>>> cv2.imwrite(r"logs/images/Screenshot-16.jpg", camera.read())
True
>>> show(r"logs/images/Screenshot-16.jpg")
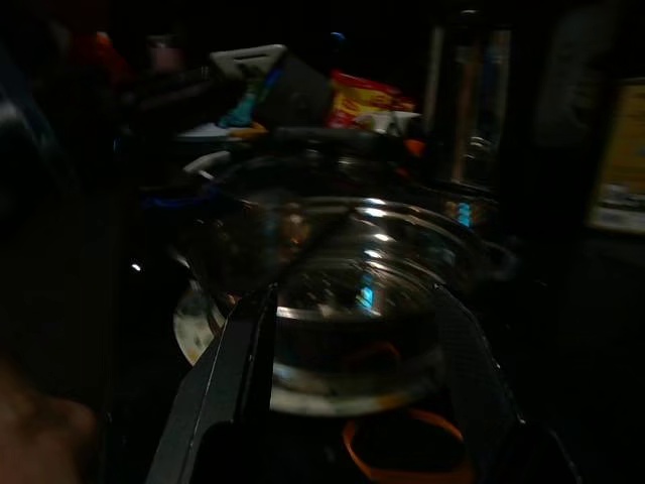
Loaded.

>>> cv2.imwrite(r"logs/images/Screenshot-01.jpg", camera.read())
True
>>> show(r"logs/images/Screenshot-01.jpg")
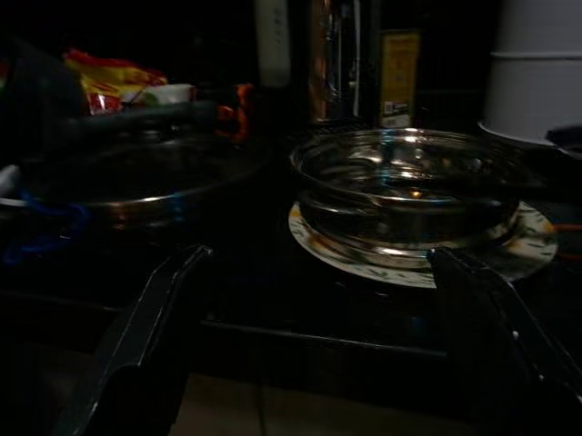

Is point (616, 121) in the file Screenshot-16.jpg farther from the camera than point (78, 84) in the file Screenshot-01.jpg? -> no
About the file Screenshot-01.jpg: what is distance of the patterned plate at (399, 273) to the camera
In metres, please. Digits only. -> 0.218
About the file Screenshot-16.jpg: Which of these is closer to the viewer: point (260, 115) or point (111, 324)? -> point (111, 324)
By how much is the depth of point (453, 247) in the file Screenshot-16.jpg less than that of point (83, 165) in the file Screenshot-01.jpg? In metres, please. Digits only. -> 0.184
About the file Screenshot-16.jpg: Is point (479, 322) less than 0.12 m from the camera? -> yes
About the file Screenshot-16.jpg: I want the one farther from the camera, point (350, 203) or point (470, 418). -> point (350, 203)
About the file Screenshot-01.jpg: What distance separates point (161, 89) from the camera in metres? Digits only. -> 0.595
